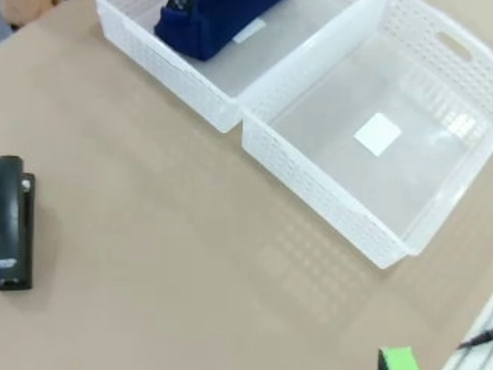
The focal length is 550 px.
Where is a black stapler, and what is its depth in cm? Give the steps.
Location: (12, 187)
Edges: (12, 156), (12, 289)
Apparent size = 289 - 156 = 133 px
Actual size ~ 12.0 cm
Distance from the camera = focal length * actual size / apparent size = 550 * 12.0 / 133 = 49.6 cm
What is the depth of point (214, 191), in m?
0.549
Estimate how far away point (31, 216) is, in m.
0.517
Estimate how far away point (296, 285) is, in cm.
51.4
